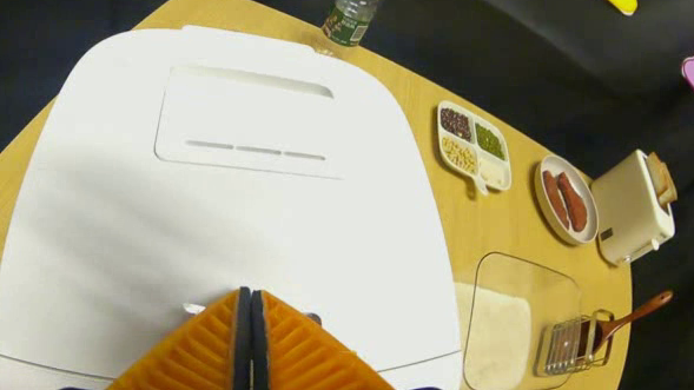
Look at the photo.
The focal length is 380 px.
Question: What's the z-distance of the spot at pixel (x=55, y=282) from the camera? I need it in metres.
Answer: 0.116

Question: From the camera, how far is the spot at pixel (x=57, y=317)? I need it in metres.
Answer: 0.110

Question: For this image, determine the depth of the spot at pixel (x=61, y=174). I need it in metres.
Answer: 0.138

Question: Tell me how far into the scene the spot at pixel (x=192, y=220) sits, measured from the camera. I need it in metres.
Answer: 0.161

Question: How far does the camera sit from the spot at pixel (x=524, y=216)? I need it in metres.
Answer: 0.538

